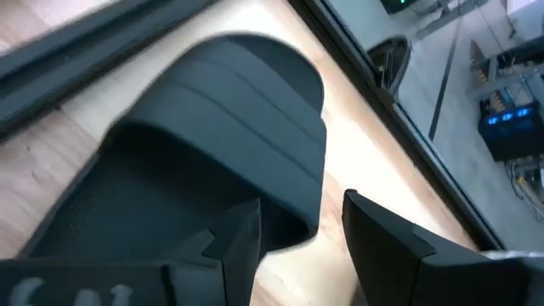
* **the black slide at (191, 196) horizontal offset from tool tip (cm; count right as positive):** -4.5
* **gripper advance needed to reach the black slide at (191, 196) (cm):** 0.6
